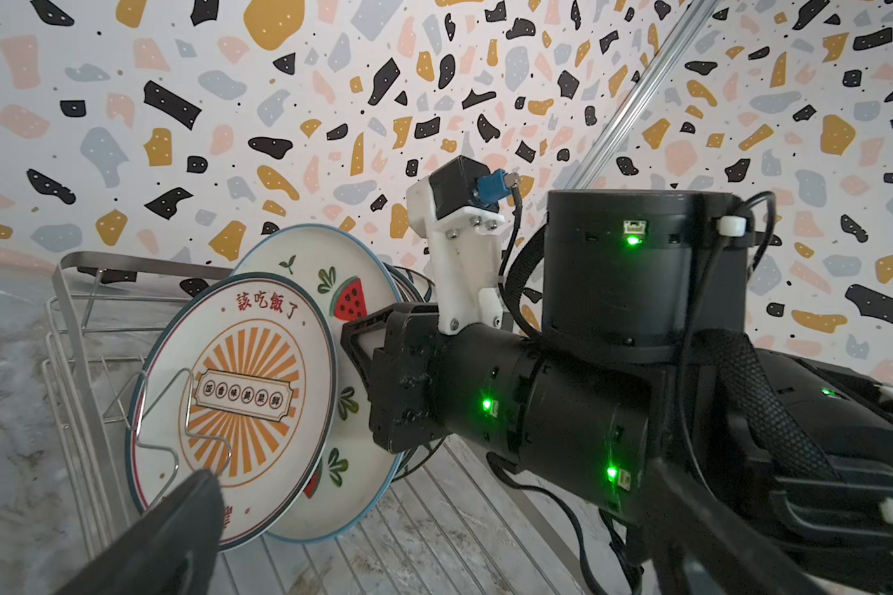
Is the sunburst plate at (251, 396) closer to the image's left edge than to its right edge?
Yes
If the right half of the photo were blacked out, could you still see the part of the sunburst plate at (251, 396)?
Yes
